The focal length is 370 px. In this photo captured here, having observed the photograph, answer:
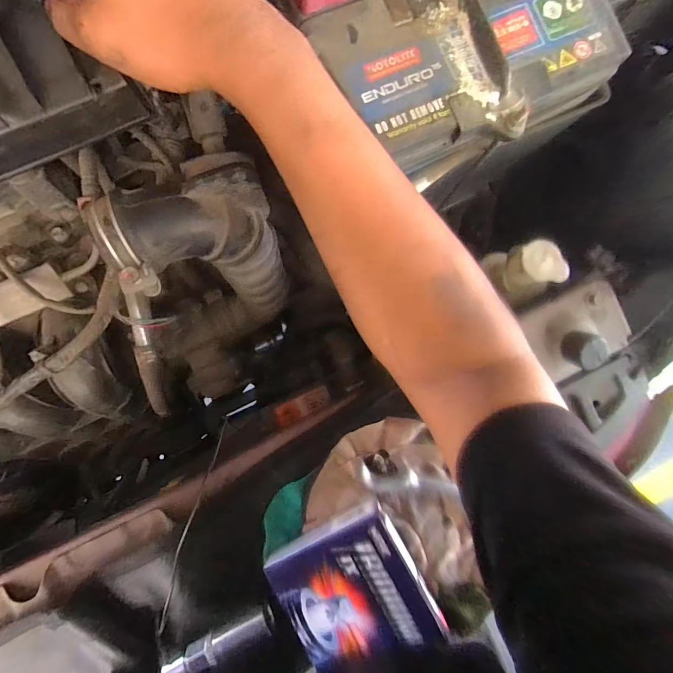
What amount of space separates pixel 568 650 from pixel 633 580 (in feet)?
0.14

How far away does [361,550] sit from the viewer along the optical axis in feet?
0.87

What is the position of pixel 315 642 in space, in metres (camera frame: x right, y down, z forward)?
(-0.016, 0.225, 0.270)

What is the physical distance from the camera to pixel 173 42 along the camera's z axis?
17.8 cm

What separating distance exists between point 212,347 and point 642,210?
47.5cm

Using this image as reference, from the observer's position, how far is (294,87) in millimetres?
185

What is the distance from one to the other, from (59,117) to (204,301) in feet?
0.68

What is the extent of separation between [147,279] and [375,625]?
29.0 cm

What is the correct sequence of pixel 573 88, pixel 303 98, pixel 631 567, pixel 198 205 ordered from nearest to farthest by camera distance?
1. pixel 631 567
2. pixel 303 98
3. pixel 198 205
4. pixel 573 88

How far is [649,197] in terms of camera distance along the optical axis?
0.34 meters

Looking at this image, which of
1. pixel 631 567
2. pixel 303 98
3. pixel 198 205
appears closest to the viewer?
pixel 631 567

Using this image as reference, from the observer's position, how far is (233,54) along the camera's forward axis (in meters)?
0.18

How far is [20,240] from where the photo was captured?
343mm

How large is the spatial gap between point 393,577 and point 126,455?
0.37m

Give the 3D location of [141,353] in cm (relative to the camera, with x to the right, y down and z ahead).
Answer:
(-18.3, 1.6, 34.6)

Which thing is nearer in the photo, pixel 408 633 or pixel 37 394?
pixel 408 633

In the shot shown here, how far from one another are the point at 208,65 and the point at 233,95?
0.02 metres

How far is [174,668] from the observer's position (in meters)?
0.28

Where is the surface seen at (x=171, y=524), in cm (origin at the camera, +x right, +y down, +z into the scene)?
(-13.0, 14.9, 29.1)

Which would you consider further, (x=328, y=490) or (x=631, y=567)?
(x=328, y=490)

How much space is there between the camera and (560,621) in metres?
0.17

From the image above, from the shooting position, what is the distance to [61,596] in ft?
0.90

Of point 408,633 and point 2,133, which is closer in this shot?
point 408,633
